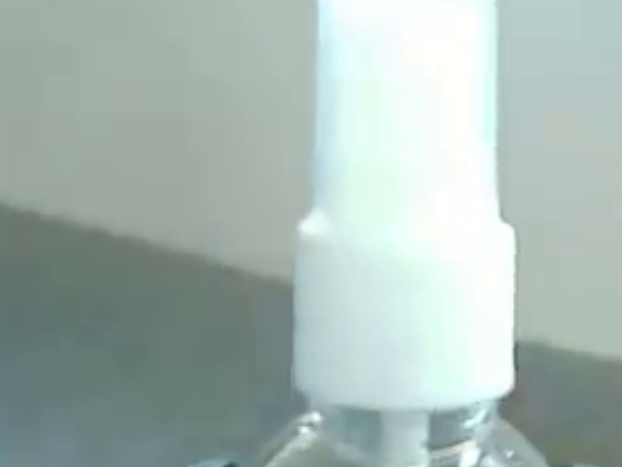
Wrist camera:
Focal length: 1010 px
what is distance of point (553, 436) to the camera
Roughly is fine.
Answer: ~42 cm
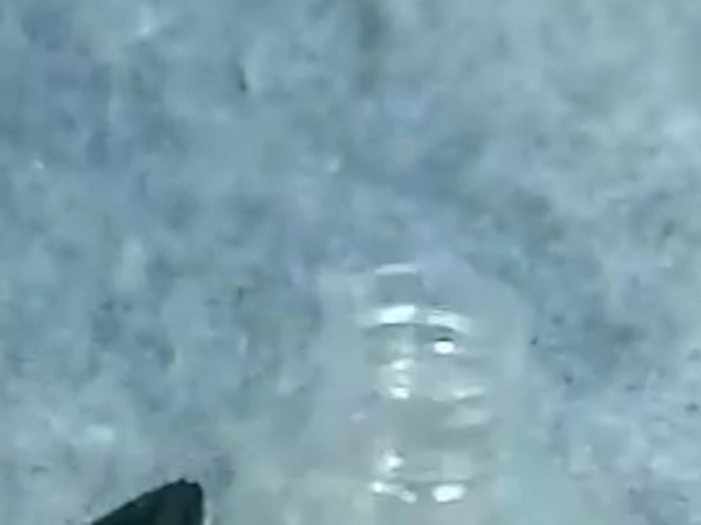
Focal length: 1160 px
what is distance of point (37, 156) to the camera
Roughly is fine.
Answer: ~12 cm
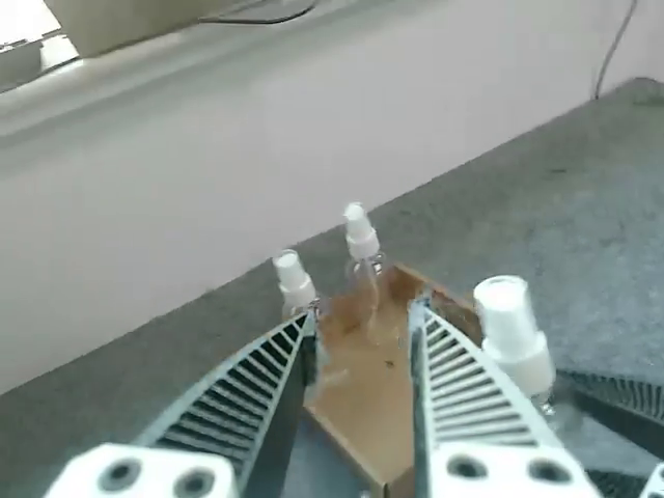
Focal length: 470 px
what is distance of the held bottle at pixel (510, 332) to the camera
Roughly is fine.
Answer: ~16 cm
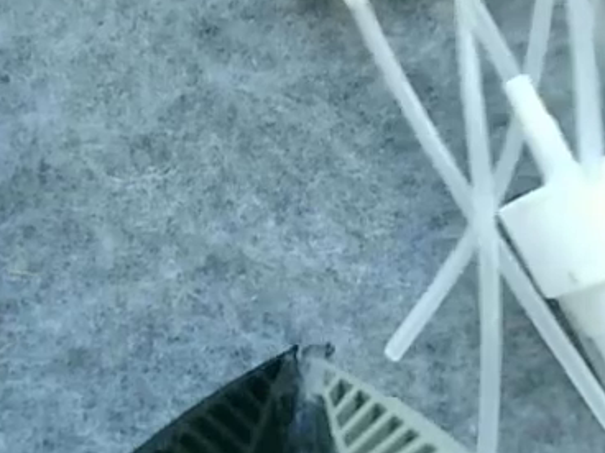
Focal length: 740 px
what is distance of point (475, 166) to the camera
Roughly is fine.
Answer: ~13 cm
